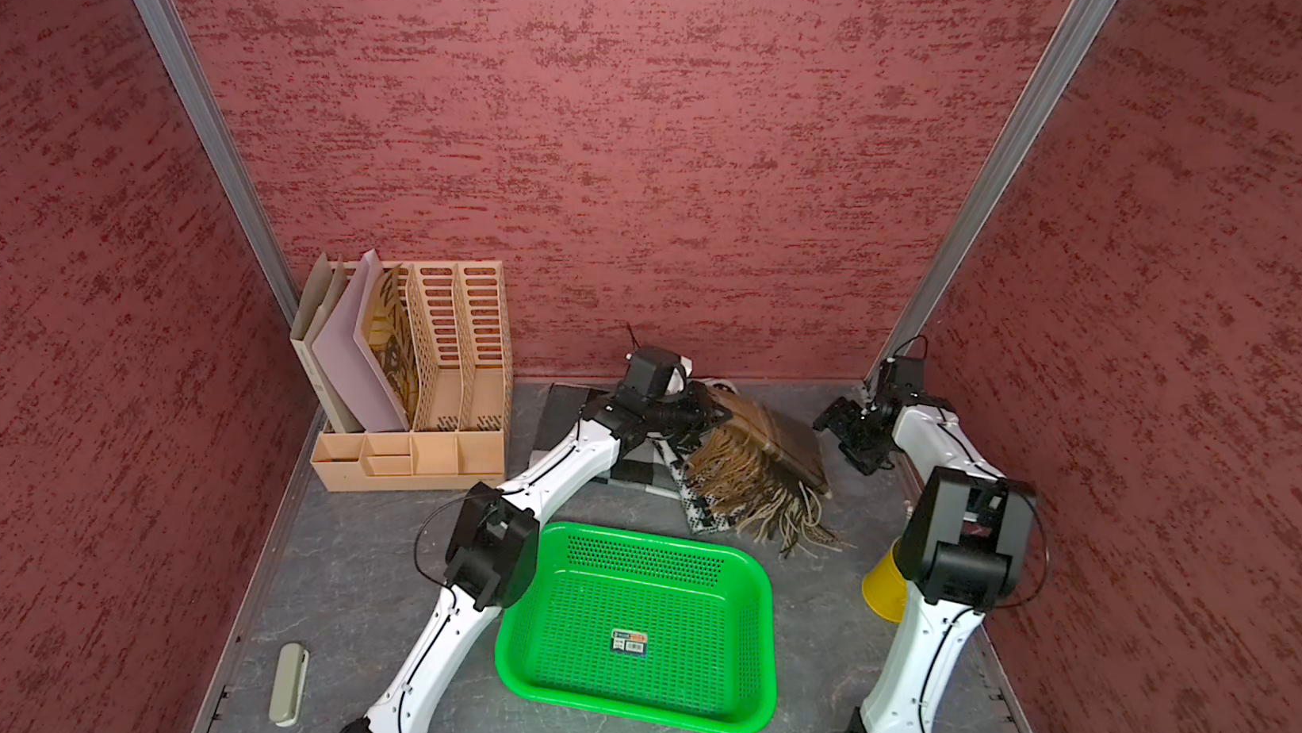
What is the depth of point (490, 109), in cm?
84.3
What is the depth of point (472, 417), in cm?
115.8
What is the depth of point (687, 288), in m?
1.090
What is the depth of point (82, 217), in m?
0.647
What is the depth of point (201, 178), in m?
0.858
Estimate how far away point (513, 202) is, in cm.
95.5
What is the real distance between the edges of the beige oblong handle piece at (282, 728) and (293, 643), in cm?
11.0
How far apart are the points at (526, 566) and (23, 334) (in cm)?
56.4
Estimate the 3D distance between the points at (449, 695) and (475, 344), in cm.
67.0
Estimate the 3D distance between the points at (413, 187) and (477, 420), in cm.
43.9
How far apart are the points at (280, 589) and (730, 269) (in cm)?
95.9
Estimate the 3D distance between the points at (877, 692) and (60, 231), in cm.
105.1
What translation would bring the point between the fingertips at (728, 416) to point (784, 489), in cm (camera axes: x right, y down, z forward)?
9.9, 12.1, 2.0
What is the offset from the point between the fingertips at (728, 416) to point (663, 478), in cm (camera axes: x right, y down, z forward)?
-9.0, 11.1, 10.9
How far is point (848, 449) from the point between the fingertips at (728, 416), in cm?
20.6
